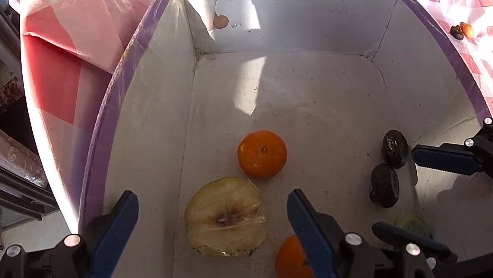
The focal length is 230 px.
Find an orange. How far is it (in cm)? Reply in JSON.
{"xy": [263, 150], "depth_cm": 18.1}
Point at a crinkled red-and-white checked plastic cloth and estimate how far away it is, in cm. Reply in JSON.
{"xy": [80, 11], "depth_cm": 10.5}
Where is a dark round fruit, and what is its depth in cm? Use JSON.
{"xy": [385, 181], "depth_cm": 15.3}
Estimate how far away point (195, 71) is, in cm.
26.9
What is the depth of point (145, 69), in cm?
15.1
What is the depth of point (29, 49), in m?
0.08
